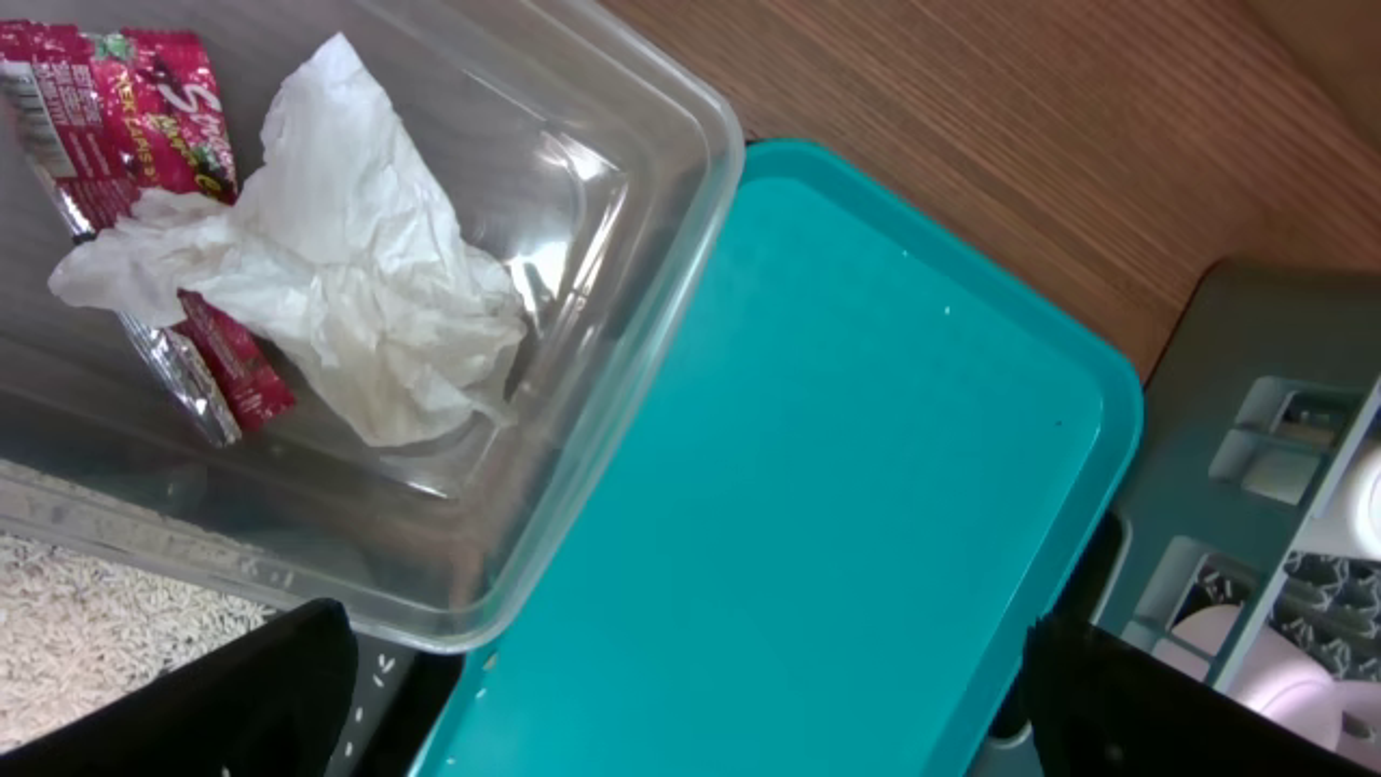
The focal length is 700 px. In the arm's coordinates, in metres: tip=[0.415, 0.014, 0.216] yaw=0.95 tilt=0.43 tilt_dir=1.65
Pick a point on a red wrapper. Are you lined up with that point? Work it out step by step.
Red wrapper: at (113, 96)
Spot straight below the gripper: (519, 379)
Error right in the image ≈ -0.125 m
Error up in the image ≈ 0.101 m
Image right, in the arm's axes = (cos(yaw), sin(yaw)) = (cos(0.95), sin(0.95)) = (0.582, 0.813)
Image up, in the arm's axes = (-sin(yaw), cos(yaw)) = (-0.813, 0.582)
Move = error right * image right + error up * image up = -0.125 * (0.582, 0.813) + 0.101 * (-0.813, 0.582) = (-0.155, -0.043) m
Target = tip + move = (0.415, 0.014) + (-0.155, -0.043) = (0.260, -0.029) m
Distance to move = sqrt((-0.155)^2 + (-0.043)^2) = 0.161 m
Lined up (within 0.02 m)? 0.161 >= 0.02, so no
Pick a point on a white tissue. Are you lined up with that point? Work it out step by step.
White tissue: at (337, 262)
Spot straight below the gripper: (519, 379)
Error right in the image ≈ -0.063 m
Error up in the image ≈ 0.049 m
Image right, in the arm's axes = (cos(yaw), sin(yaw)) = (cos(0.95), sin(0.95)) = (0.582, 0.813)
Image up, in the arm's axes = (-sin(yaw), cos(yaw)) = (-0.813, 0.582)
Move = error right * image right + error up * image up = -0.063 * (0.582, 0.813) + 0.049 * (-0.813, 0.582) = (-0.077, -0.023) m
Target = tip + move = (0.415, 0.014) + (-0.077, -0.023) = (0.338, -0.009) m
Distance to move = sqrt((-0.077)^2 + (-0.023)^2) = 0.080 m
Lined up (within 0.02 m)? 0.080 >= 0.02, so no
